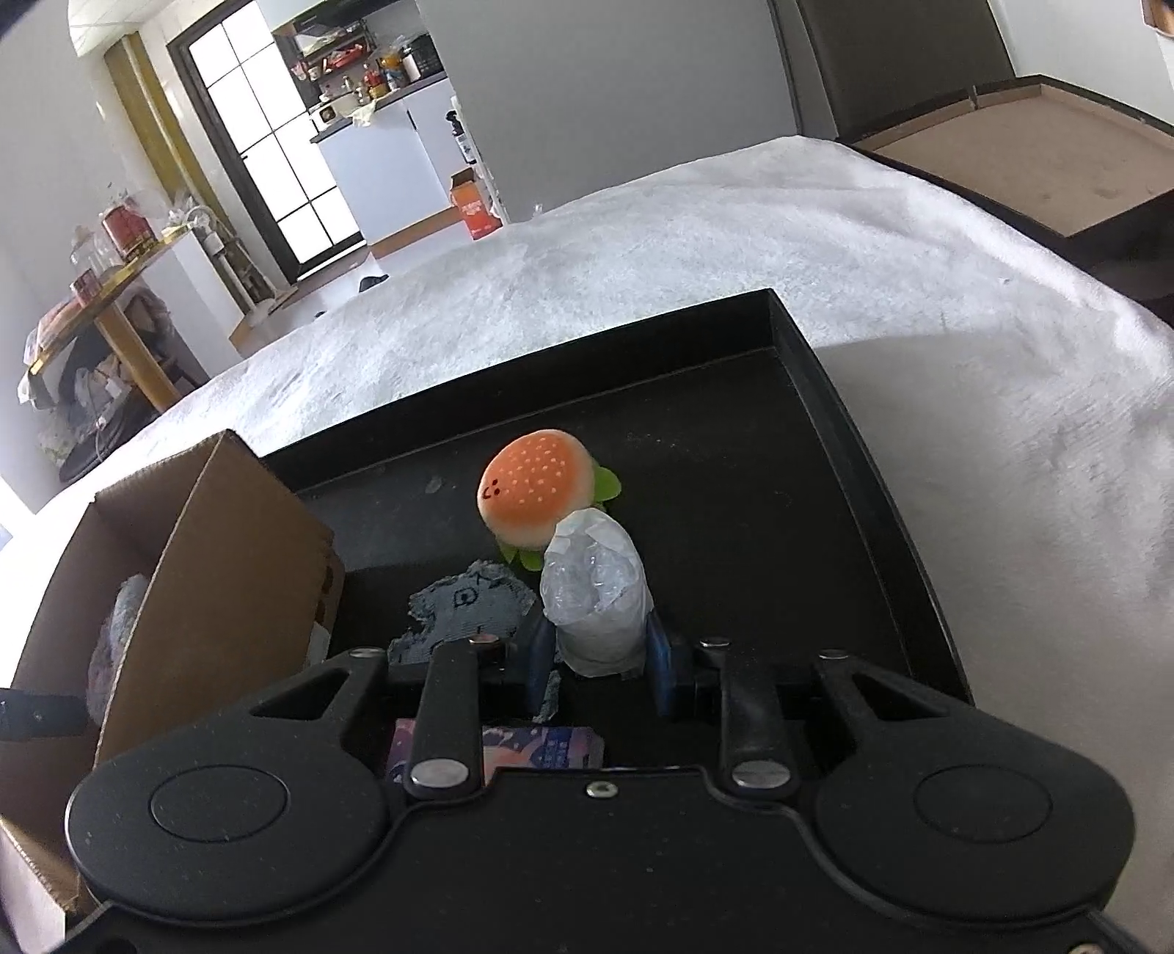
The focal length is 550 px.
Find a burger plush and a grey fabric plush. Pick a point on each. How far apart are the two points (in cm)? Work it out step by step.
Burger plush: at (535, 495), depth: about 18.9 cm
Grey fabric plush: at (469, 609), depth: about 17.9 cm
Offset in the image plane: about 4.4 cm
Depth offset = 18.9 - 17.9 = 1.0 cm
Straight-line distance = sqrt(offset in the image plane^2 + depth offset^2) = sqrt(4.4^2 + 1.0^2) = 4.5 cm
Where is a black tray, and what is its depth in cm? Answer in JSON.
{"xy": [807, 470], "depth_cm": 19.6}
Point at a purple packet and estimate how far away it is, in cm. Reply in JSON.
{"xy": [535, 748], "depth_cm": 13.9}
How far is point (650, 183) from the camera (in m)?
0.501
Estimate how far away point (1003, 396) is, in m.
0.180
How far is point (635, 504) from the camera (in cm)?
20.9
